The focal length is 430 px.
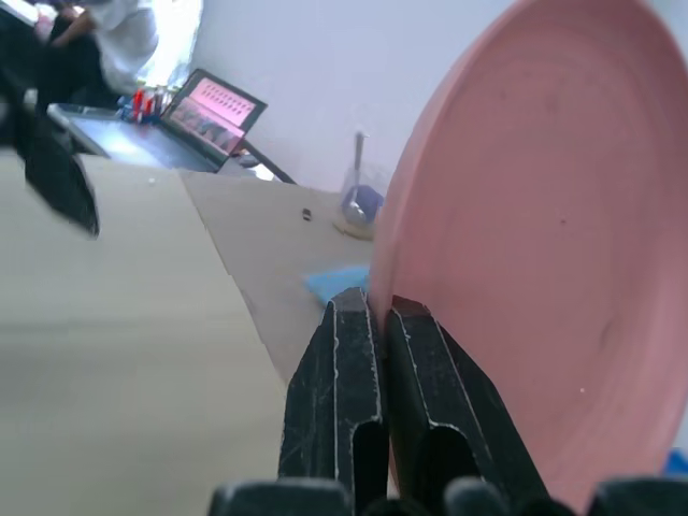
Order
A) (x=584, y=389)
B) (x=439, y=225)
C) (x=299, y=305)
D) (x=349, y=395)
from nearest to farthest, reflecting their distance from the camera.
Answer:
(x=349, y=395)
(x=439, y=225)
(x=584, y=389)
(x=299, y=305)

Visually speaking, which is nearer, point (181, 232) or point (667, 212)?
point (667, 212)

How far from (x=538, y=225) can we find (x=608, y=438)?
93 mm

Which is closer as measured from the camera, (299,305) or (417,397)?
(417,397)

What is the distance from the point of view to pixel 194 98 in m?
1.048

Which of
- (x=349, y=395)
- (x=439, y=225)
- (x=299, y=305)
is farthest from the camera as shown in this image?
(x=299, y=305)

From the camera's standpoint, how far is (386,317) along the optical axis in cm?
8.3

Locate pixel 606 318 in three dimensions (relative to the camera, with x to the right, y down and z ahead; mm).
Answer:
(109, 25, 170)

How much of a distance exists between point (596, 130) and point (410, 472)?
142 mm

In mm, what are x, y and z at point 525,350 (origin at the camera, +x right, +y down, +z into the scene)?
(65, 32, 146)

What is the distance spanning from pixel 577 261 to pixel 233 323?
336mm

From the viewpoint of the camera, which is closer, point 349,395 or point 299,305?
point 349,395

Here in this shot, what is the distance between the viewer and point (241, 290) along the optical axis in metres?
0.477

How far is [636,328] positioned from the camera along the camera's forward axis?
17.5cm

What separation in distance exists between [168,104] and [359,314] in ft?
3.794

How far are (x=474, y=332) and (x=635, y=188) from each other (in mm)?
98

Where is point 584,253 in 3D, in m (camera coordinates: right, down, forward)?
(0.092, -0.002, 0.157)

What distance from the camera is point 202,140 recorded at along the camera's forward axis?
100.9 cm

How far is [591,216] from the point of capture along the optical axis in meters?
0.157

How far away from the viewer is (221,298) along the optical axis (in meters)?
0.451

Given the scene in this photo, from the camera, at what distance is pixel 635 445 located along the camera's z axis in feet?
0.530

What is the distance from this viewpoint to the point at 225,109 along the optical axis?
1012 mm

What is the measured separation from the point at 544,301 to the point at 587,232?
3.4 cm
